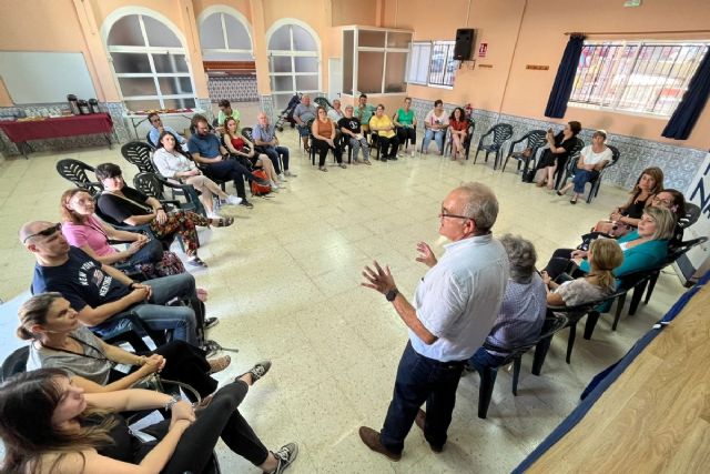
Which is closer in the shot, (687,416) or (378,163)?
(687,416)

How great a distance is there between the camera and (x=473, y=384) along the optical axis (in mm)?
2031

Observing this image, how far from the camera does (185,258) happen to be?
3.18 metres

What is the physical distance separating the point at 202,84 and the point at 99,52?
72.7 inches

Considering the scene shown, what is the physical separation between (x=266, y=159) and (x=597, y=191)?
4979 mm

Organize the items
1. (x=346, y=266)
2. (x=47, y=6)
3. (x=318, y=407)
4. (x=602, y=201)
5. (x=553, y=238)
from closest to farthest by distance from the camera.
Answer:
1. (x=318, y=407)
2. (x=346, y=266)
3. (x=553, y=238)
4. (x=602, y=201)
5. (x=47, y=6)

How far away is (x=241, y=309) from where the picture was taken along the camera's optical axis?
2584mm

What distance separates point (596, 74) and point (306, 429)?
21.9 ft

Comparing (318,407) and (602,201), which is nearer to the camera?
(318,407)

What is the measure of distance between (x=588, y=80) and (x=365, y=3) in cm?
601

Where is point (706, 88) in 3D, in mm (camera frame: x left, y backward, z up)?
(-4596, -4219, 1946)

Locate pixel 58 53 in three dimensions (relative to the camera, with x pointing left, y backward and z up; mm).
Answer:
(5496, -5969, 3390)

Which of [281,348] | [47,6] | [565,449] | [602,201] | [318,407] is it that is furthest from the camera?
[47,6]

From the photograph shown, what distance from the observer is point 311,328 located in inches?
95.1

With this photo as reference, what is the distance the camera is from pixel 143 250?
242 cm

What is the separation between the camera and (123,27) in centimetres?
646

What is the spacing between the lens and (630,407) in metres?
1.23

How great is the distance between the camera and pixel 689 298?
1.90 m

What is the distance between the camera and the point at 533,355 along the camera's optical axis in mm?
2252

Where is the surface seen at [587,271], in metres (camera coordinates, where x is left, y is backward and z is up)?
(-1.66, -2.31, -0.25)

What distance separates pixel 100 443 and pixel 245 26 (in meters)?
8.60

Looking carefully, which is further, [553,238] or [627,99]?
[627,99]

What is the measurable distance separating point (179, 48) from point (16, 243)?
5.49 m
